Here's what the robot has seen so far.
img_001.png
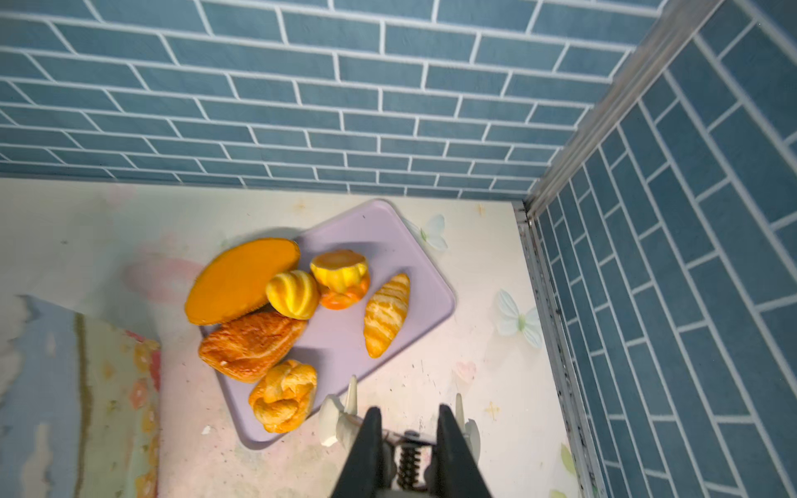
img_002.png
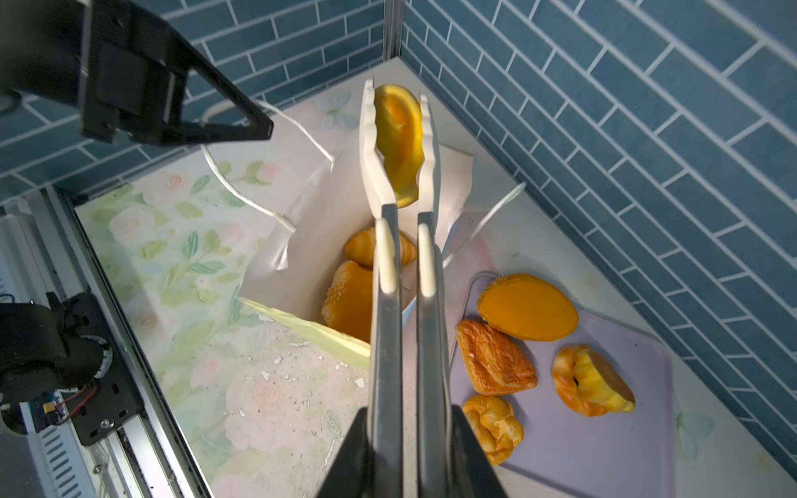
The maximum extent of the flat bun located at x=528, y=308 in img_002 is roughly 6.6 inches.
